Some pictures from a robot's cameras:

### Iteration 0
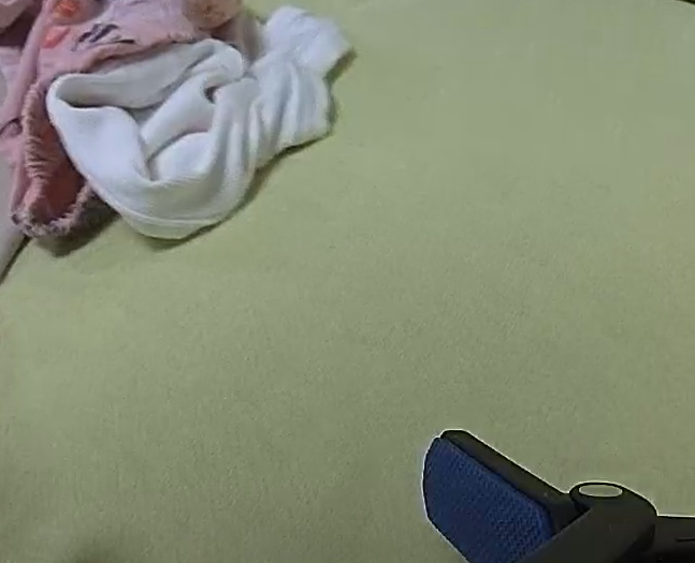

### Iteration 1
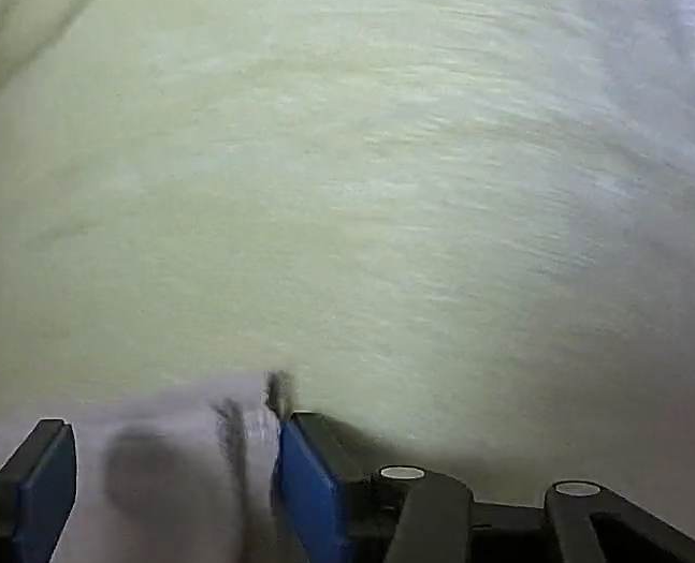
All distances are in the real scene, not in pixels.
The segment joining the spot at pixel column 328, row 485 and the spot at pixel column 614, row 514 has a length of 0.039 m.
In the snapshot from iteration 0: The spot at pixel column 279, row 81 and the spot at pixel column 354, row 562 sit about 0.219 m from each other.
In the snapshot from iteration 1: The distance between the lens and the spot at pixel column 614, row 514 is 0.091 m.
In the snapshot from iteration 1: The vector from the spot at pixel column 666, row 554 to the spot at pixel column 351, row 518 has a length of 0.041 m.
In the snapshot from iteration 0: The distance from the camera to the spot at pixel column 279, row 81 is 0.337 m.
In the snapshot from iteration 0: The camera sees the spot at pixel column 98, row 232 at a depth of 0.299 m.
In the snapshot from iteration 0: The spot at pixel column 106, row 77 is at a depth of 0.307 m.
